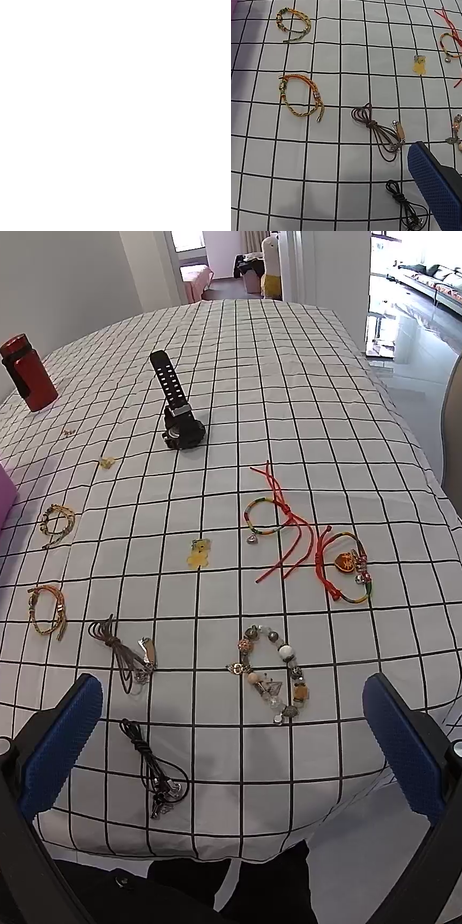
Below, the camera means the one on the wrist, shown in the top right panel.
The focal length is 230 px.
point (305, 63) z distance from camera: 30.2cm.
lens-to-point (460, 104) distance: 30.5cm.
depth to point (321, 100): 28.9cm.
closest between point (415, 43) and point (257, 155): Point (257, 155).
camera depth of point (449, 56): 32.8cm.
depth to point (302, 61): 30.2cm.
